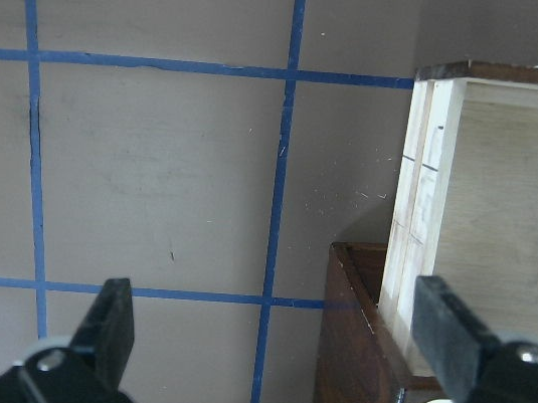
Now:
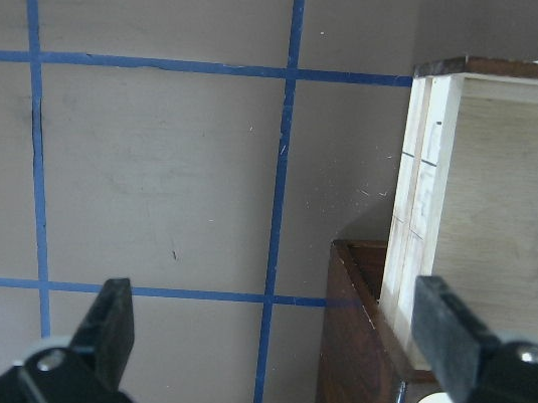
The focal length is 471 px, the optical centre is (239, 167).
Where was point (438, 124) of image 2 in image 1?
[440, 128]
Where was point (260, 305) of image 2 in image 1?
[258, 306]
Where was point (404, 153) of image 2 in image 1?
[405, 156]
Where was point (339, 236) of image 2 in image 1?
[338, 238]
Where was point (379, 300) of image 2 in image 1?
[378, 305]
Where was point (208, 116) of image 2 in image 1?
[207, 116]
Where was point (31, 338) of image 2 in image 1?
[28, 338]
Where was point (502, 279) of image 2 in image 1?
[502, 284]
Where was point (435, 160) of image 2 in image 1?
[437, 165]
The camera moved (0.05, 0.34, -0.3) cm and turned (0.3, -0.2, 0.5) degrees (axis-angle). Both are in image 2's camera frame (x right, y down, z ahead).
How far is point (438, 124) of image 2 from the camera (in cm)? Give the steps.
Same point in image 1: (440, 128)
Lens distortion: small
With the camera's turn undone = (440, 128) rotated by (-0.3, 0.2, -0.5) degrees = (442, 129)
Shift in y = 129 - 124 = 5 px, too small to triangulate
Depth by eye ~ 29.1 cm
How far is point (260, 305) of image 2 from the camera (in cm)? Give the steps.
Same point in image 1: (258, 306)
Lens distortion: small
With the camera's turn undone = (258, 306) rotated by (-0.3, 0.2, -0.5) degrees = (261, 309)
Shift in y = 309 - 305 = 4 px, too small to triangulate
Depth by eye ~ 49.8 cm
